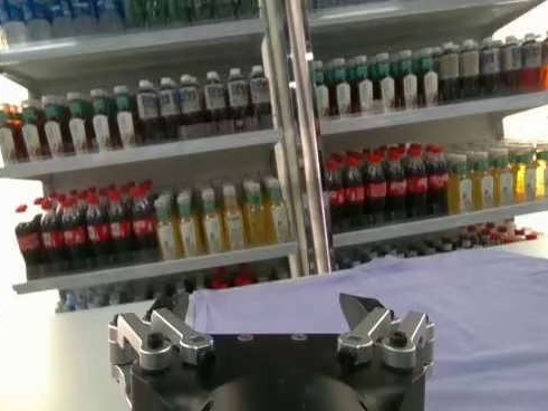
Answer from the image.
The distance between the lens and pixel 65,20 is 1104 millimeters.
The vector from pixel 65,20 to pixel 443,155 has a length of 1280 millimeters.
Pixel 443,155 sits 1241 millimeters from the camera.
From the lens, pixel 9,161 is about 1056 millimeters away.
